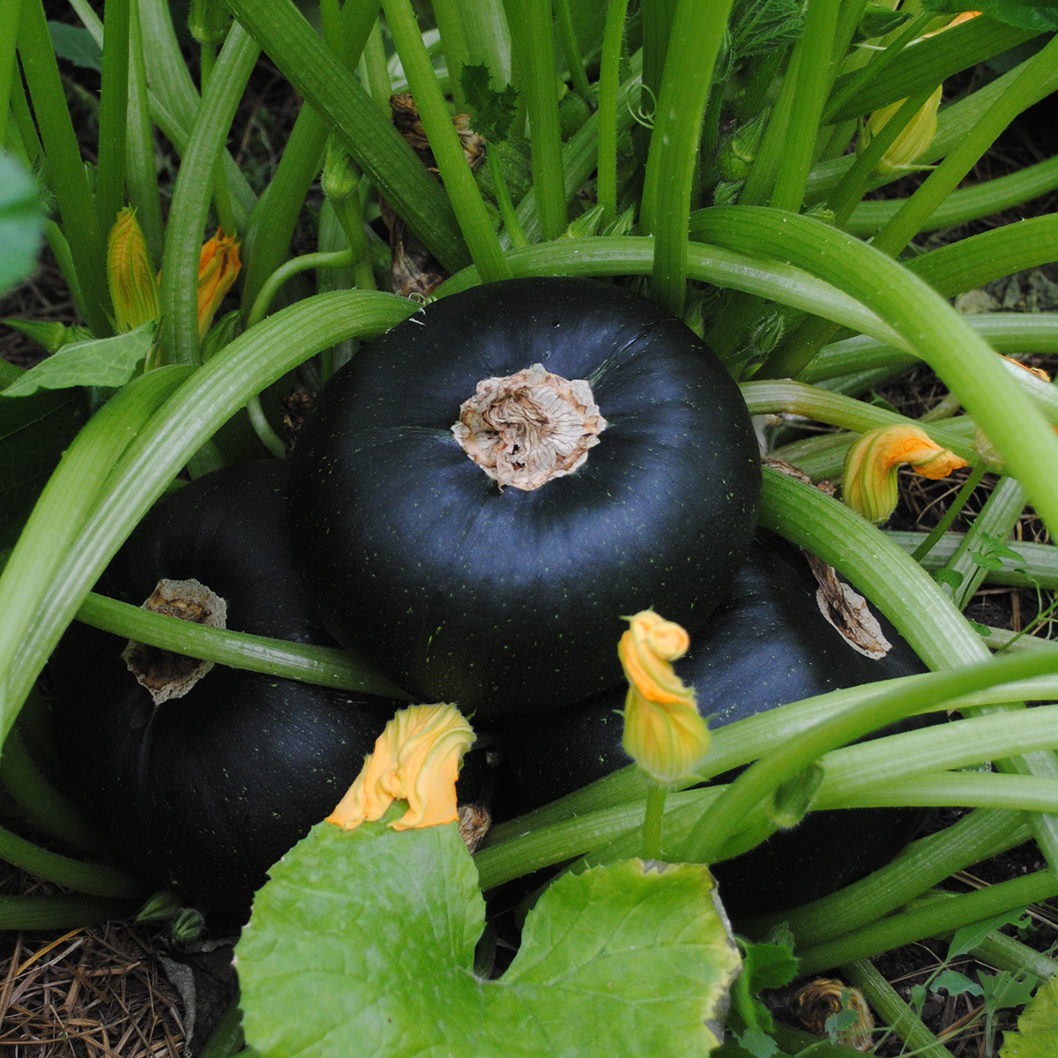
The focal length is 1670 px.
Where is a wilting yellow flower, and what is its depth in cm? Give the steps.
Pixel: (659, 700)
Opposite edges: (644, 609), (672, 781)
Apparent size = sqrt((672 - 644)^2 + (781 - 609)^2) = 174 px
Actual size: about 6.1 cm
Depth = focal length * actual size / apparent size = 1670 * 6.1 / 174 = 58.5 cm
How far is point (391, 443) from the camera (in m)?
0.75
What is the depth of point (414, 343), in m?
0.78
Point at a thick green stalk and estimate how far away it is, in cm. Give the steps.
Pixel: (200, 200)
Opposite edges: (165, 359), (234, 26)
Apparent size = sqrt((234 - 165)^2 + (359 - 26)^2) = 340 px
Actual size: about 17.8 cm
Depth = focal length * actual size / apparent size = 1670 * 17.8 / 340 = 87.4 cm
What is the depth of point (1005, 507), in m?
0.90
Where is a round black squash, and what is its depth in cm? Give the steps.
Pixel: (513, 523)
Opposite edges: (313, 589), (735, 390)
Apparent size = sqrt((735 - 313)^2 + (589 - 390)^2) = 467 px
Actual size: about 20.8 cm
Depth = focal length * actual size / apparent size = 1670 * 20.8 / 467 = 74.4 cm
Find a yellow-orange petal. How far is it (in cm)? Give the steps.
Pixel: (411, 771)
Opposite edges: (347, 830), (462, 716)
Apparent size = sqrt((462 - 347)^2 + (830 - 716)^2) = 162 px
Actual size: about 6.9 cm
Depth = focal length * actual size / apparent size = 1670 * 6.9 / 162 = 71.1 cm
